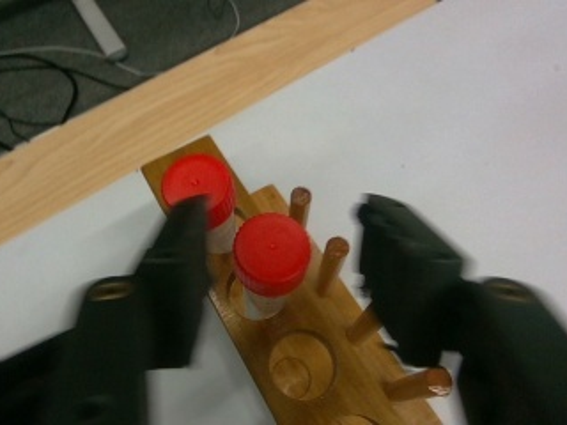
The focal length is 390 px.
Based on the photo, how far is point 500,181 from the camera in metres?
0.264

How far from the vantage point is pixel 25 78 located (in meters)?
1.182

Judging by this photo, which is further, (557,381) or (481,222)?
(481,222)

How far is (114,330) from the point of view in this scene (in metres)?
0.059

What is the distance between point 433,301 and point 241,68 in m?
0.309

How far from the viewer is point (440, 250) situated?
0.254 ft

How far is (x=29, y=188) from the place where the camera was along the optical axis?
28.3cm

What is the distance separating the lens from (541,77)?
30.8 cm

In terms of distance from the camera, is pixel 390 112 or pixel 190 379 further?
pixel 390 112

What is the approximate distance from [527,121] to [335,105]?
0.134m

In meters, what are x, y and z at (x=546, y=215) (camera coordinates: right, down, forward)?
(0.163, 0.002, 0.253)

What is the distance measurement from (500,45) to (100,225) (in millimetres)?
338

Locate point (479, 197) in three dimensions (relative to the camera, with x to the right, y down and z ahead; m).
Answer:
(0.125, -0.010, 0.259)

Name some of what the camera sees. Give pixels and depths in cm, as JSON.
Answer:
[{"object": "wooden rack", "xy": [318, 353], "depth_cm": 13.4}, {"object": "red-capped tube", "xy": [270, 261], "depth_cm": 9.7}]

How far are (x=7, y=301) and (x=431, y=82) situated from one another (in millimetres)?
334

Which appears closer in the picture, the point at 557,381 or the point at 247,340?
the point at 557,381

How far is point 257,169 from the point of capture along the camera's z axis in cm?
26.7

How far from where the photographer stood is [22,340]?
213mm
